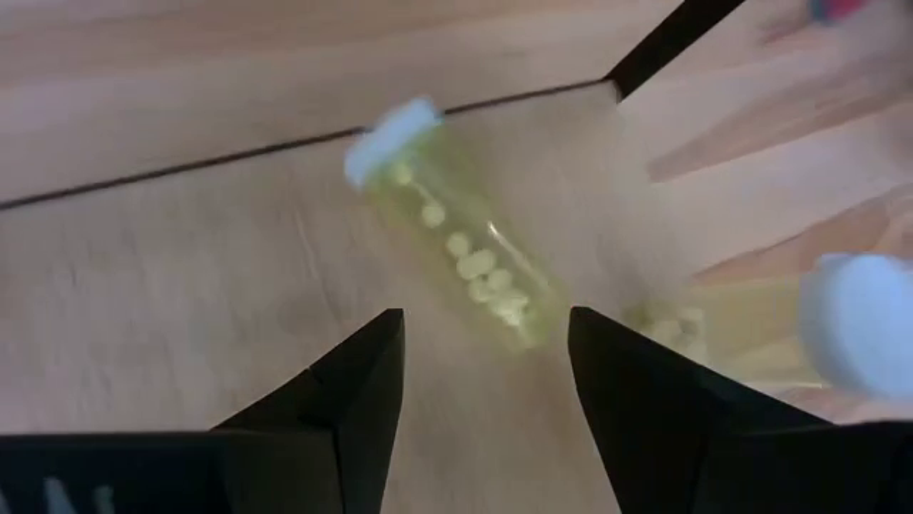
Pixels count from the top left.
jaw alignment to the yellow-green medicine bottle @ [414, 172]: left 2.1 centimetres; up 3.2 centimetres
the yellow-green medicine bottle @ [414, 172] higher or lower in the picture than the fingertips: higher
